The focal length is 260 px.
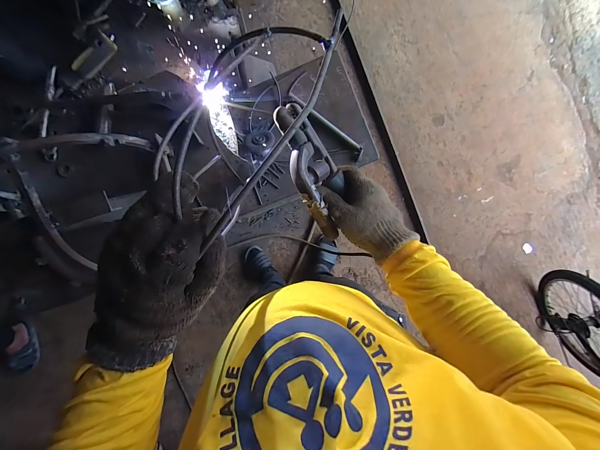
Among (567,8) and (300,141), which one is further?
(567,8)

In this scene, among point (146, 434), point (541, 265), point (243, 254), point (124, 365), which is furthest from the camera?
point (541, 265)

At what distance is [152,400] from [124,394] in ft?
0.12

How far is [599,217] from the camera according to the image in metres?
1.50

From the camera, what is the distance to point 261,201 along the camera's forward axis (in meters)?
0.74

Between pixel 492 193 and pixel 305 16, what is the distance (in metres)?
1.26

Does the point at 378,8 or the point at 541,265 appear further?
the point at 541,265

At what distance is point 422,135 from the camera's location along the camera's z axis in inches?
50.23

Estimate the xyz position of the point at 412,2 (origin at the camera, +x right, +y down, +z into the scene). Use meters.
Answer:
(0.553, -1.098, 1.281)

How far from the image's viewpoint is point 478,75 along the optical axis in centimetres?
135.0

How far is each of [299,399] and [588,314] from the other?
1584 mm

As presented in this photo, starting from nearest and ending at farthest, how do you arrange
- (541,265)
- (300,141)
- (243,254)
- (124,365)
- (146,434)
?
(124,365)
(146,434)
(300,141)
(243,254)
(541,265)

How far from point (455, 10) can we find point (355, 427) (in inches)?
74.83

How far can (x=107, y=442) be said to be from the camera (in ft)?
0.73

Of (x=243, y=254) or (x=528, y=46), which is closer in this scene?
(x=243, y=254)

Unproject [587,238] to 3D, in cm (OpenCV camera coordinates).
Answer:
(163.4, 7.7, 147.9)

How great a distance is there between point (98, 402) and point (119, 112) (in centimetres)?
40.6

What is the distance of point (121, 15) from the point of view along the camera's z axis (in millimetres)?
444

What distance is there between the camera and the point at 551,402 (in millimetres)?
215

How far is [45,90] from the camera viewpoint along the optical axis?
413mm

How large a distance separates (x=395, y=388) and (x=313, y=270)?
0.99 m

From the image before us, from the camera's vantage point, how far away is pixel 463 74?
1350 mm

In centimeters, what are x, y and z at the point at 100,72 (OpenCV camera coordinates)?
(-33.4, -25.5, 43.6)
